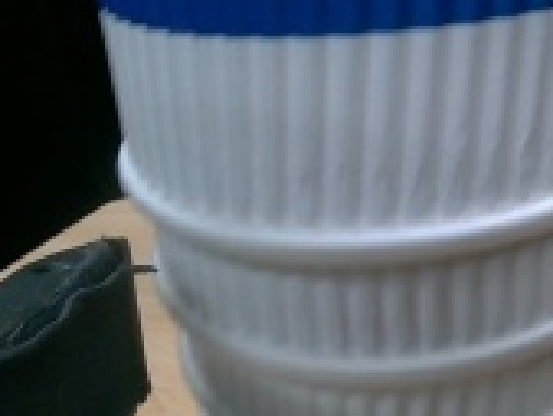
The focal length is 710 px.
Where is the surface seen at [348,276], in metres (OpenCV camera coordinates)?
(0.008, 0.007, 0.076)

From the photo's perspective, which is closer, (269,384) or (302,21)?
(302,21)

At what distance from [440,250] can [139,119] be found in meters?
0.033

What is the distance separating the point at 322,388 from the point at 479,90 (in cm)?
4.1

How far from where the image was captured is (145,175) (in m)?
0.079

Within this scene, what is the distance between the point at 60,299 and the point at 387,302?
34 millimetres

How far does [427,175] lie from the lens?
0.238 feet

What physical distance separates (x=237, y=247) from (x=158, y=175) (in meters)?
0.011

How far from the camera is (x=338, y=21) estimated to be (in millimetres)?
68

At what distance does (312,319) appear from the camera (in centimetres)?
8.0

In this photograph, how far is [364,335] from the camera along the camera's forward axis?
0.080 m

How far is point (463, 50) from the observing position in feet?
0.222

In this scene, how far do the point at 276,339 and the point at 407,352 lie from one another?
0.050 ft

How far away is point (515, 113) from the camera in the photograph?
7.1 cm

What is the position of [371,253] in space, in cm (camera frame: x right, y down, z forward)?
(1.0, 0.5, 7.5)

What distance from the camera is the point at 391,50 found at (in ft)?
0.223

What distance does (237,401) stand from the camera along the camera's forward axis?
85mm

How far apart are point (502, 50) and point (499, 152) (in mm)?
11

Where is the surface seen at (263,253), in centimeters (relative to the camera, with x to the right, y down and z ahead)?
(-0.1, 0.5, 7.7)
